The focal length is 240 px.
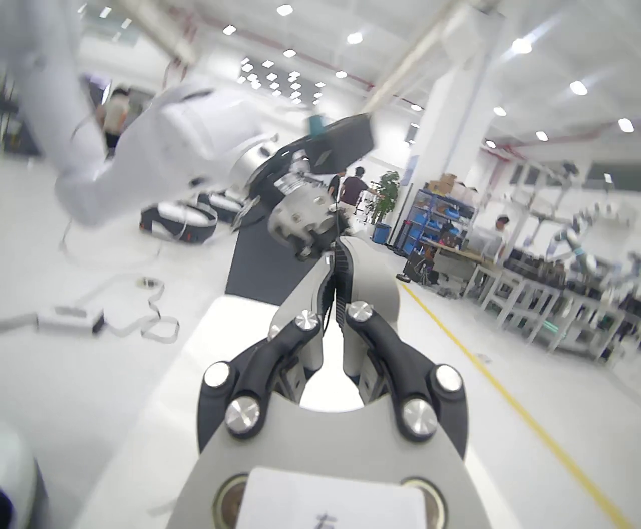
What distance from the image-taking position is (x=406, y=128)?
6.637 meters

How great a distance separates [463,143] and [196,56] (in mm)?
6919

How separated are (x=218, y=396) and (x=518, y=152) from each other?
28.540ft

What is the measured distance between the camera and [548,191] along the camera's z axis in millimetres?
3852

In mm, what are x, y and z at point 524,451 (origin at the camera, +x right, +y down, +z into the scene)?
(1159, 1207, 1367)

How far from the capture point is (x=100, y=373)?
94.2cm

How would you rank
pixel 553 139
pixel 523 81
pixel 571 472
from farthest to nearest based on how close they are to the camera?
pixel 553 139, pixel 523 81, pixel 571 472

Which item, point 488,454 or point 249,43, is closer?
point 488,454

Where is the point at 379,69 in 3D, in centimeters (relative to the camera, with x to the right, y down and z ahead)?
(119.5, -466.2, 595.7)

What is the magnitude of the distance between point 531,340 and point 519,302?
0.499 meters

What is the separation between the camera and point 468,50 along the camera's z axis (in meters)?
3.969

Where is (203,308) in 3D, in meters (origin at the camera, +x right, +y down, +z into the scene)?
(-0.915, 0.395, 1.671)

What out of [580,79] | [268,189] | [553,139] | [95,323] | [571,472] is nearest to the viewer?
[268,189]

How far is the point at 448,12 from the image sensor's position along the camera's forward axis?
3849 millimetres

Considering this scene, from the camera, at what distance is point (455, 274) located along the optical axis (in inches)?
176.18

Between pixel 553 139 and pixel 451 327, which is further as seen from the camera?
pixel 553 139

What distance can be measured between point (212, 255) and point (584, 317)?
4.938m

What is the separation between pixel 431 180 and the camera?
516.7 centimetres

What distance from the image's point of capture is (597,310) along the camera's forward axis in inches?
128.90

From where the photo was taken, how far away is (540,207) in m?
3.947

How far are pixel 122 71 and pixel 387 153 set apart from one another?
672.0 cm

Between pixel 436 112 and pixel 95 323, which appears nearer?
pixel 95 323

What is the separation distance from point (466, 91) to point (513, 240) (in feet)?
10.274
